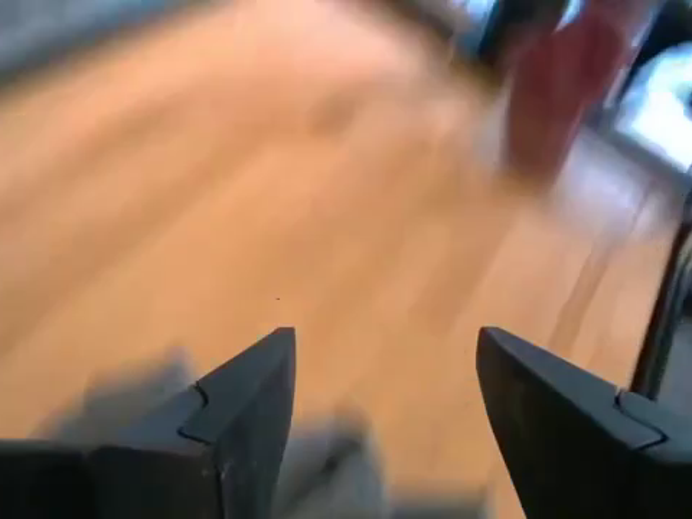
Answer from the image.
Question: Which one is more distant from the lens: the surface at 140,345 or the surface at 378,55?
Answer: The surface at 378,55

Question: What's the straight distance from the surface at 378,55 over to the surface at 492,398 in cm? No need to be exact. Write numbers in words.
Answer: Sixty-seven centimetres

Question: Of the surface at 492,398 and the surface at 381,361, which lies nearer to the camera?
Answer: The surface at 492,398

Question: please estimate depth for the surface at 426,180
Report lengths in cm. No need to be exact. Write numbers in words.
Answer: Fifty-seven centimetres

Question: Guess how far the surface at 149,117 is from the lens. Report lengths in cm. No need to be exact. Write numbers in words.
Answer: Fifty-one centimetres

